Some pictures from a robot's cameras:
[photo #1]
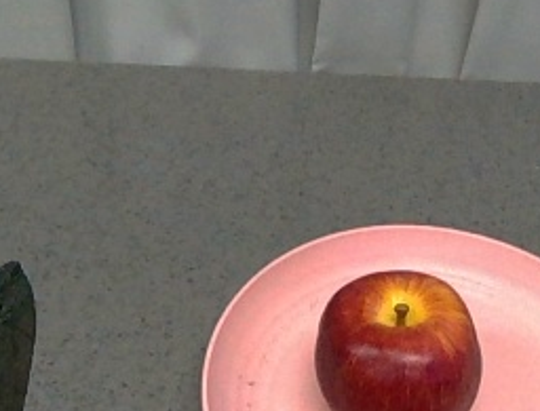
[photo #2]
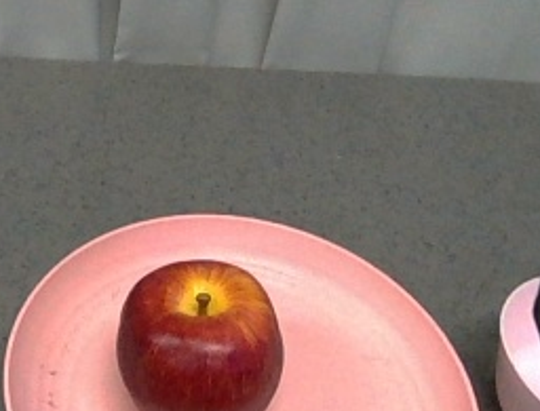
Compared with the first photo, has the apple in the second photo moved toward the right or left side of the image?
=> left
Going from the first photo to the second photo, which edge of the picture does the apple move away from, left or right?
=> right
